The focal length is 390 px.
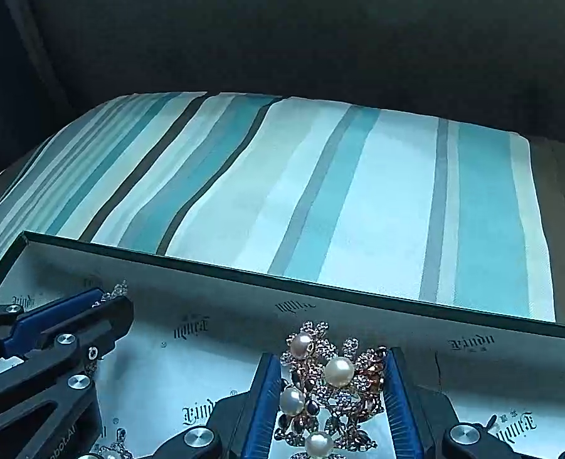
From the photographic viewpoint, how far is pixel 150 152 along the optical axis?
0.328 metres

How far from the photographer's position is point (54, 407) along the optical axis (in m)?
0.084

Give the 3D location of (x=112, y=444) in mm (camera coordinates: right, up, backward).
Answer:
(-80, -93, -141)

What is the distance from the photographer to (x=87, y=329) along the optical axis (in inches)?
5.29

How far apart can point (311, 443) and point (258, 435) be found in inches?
1.22

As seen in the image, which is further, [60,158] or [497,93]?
[497,93]

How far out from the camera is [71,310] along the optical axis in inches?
5.66

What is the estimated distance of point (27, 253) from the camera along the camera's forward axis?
0.204 meters

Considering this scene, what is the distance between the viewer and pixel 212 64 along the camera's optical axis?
0.596 meters

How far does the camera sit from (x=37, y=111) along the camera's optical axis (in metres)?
0.656

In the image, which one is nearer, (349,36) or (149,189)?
(149,189)

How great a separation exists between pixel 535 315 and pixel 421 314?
0.080 meters

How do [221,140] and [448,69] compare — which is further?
[448,69]

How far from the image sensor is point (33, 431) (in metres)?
0.079

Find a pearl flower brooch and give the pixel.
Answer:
[328, 400]

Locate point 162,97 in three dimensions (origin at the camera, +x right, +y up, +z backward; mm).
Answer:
(-138, 150, -403)

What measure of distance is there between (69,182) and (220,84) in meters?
0.370

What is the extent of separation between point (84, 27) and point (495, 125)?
0.750 meters
